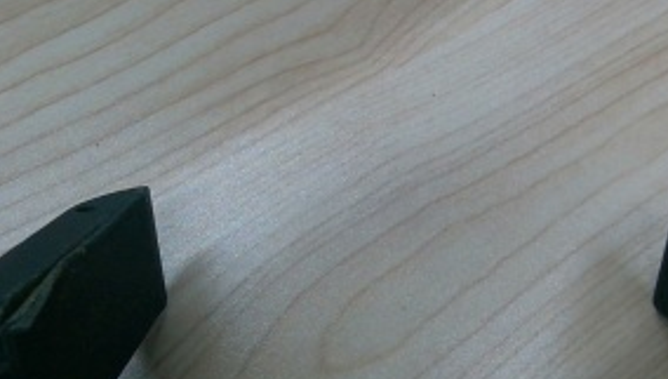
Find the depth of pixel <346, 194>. The depth is 8.0 cm.
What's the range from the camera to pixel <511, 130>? The depth is 8.3 cm.
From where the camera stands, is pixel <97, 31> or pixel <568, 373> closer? Pixel <568, 373> sits closer.
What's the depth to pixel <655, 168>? It's 8.0 cm away.
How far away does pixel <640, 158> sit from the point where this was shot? 8.0 cm, roughly.
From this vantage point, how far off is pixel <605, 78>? About 8.7 cm.
